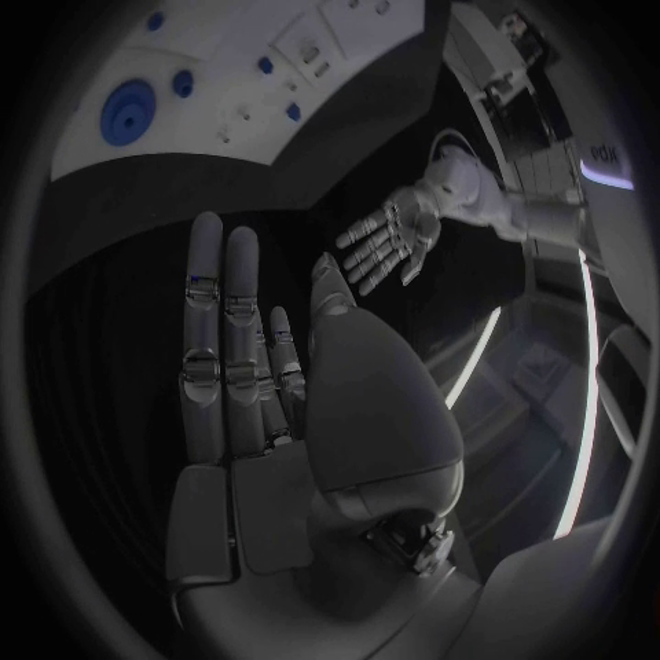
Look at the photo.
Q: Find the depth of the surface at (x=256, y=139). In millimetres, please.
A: 250 millimetres
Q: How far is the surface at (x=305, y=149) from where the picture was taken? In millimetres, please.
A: 377 millimetres
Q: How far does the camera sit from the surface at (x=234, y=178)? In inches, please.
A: 12 inches
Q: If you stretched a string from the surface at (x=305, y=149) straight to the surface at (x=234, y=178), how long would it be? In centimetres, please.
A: 19 centimetres
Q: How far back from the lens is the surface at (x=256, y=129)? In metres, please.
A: 0.23 metres
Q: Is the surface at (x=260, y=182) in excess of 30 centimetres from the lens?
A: yes
